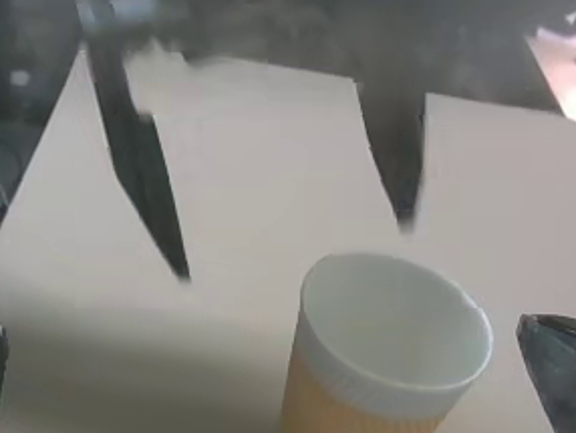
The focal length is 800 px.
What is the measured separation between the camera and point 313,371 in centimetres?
29.3

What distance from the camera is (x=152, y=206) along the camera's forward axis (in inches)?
9.09

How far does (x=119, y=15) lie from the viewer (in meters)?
0.201

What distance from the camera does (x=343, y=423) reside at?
0.978ft

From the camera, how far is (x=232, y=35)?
21.5 centimetres

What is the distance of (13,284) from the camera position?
388mm

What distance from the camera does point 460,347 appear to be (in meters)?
0.303

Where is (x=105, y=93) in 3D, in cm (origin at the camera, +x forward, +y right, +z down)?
(21.7, -5.0, -3.4)

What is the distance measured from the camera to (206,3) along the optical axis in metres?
0.206

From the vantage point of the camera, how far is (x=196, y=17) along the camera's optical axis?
0.679 ft

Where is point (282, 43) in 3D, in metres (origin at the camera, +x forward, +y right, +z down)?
(0.227, -0.002, -0.048)
